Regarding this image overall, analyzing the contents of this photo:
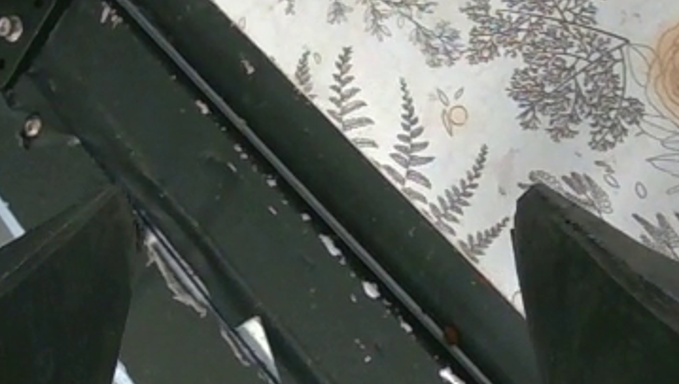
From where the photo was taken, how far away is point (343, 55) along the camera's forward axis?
13.34 inches

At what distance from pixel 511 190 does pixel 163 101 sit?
0.17 meters

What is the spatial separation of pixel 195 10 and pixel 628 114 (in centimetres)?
20.6

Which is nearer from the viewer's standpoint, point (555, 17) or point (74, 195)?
point (555, 17)

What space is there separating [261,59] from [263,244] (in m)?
0.08

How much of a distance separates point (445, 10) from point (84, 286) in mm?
229

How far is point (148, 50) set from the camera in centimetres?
38.8

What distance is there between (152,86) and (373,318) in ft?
0.50

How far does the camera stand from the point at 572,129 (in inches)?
11.62

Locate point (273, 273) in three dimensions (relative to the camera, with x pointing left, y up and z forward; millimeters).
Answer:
(28, -34, 355)

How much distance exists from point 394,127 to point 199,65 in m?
0.11

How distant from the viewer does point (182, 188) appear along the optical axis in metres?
0.38

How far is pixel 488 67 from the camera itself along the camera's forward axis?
0.31 metres

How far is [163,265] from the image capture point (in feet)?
1.25

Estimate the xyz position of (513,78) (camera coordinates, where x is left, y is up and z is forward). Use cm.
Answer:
(-6.5, 4.3, 30.5)

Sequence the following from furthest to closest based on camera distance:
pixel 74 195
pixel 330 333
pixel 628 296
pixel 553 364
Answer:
pixel 74 195 > pixel 330 333 > pixel 553 364 > pixel 628 296

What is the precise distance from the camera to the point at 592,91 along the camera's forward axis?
291mm

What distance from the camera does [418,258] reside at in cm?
32.9

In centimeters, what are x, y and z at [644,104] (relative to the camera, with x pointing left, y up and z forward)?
(-10.6, 3.0, 28.3)

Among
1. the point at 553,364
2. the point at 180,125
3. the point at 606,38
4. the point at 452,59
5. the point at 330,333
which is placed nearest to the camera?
the point at 553,364

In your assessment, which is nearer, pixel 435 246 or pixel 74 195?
pixel 435 246

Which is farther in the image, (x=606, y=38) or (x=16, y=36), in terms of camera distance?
(x=16, y=36)

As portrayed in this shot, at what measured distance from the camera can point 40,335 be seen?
103mm
